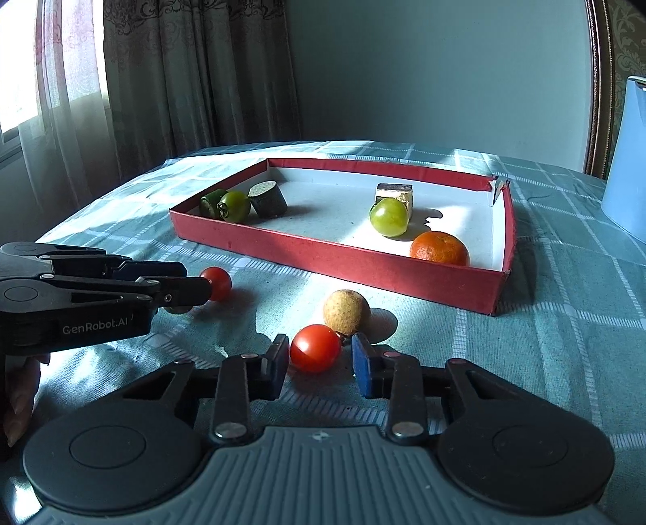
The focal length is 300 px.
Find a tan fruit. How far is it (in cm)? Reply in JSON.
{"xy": [346, 310], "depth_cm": 16.7}
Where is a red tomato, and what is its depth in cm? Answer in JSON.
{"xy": [315, 349], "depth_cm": 13.7}
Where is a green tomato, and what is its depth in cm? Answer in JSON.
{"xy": [389, 215], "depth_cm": 25.3}
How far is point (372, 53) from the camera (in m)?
0.942
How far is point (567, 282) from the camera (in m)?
0.188
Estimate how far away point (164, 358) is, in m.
0.166
